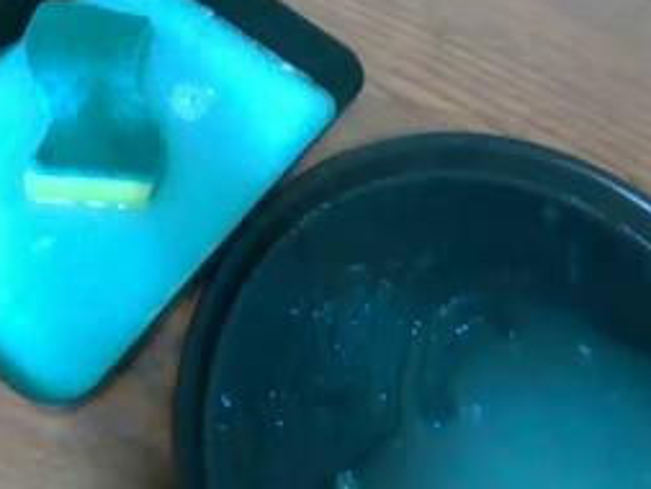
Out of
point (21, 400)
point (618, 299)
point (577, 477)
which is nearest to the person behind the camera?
point (21, 400)

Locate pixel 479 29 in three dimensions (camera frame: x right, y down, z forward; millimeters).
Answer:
(106, -149, 585)

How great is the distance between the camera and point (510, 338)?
47.1 centimetres

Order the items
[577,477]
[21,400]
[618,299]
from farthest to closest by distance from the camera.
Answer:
[618,299], [577,477], [21,400]

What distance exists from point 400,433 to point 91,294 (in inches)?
6.75

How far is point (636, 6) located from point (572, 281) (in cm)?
26.0

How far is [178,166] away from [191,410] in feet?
0.459

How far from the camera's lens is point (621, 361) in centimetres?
48.2

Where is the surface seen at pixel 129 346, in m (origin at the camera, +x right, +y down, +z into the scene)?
(-0.097, 0.050, 0.409)

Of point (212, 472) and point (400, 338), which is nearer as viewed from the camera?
point (212, 472)

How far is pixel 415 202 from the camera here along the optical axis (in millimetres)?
497

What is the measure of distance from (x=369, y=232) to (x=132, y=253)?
0.134 metres

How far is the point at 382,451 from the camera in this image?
0.420 metres

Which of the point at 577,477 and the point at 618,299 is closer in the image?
the point at 577,477

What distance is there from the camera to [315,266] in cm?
46.0

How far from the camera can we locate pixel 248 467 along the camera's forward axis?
40.0cm

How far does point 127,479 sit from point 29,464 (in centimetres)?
4.5

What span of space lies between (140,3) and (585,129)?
301 mm

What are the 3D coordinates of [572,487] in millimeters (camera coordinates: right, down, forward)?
(128, 126, 438)

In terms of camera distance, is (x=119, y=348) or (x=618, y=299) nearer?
(x=119, y=348)

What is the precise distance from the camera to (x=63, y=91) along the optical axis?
441 millimetres

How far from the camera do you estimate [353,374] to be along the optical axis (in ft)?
1.429

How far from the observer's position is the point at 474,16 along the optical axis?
23.26 inches
